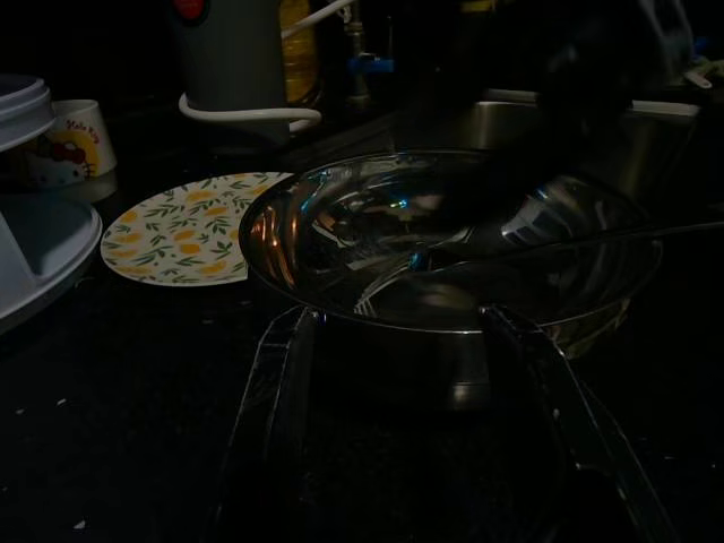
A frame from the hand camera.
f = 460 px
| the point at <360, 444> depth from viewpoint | 7.5in |
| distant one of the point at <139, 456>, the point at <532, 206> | the point at <532, 206> |
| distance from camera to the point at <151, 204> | 15.7in |
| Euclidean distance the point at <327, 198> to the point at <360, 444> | 4.8in |
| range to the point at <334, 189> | 9.6in |
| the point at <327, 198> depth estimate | 9.5in |
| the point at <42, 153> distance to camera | 15.2in |
